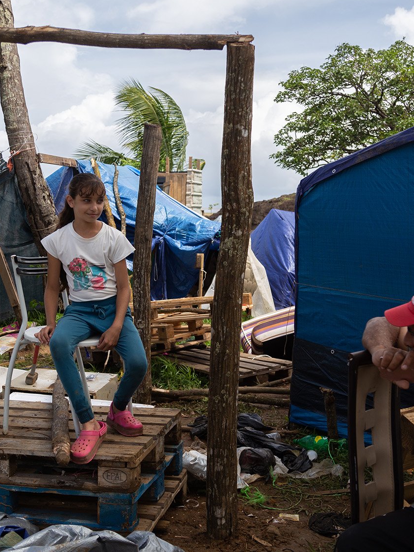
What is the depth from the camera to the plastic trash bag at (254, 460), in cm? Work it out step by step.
Edge pixels: (238, 461), (275, 461)
Actual span across the view ≈ 29.0 cm
Apparent span = 275 - 238 = 37 px
Focal length ≈ 650 px
Depth = focal length · actual span / apparent span = 650 · 29.0 / 37 = 509.5 cm
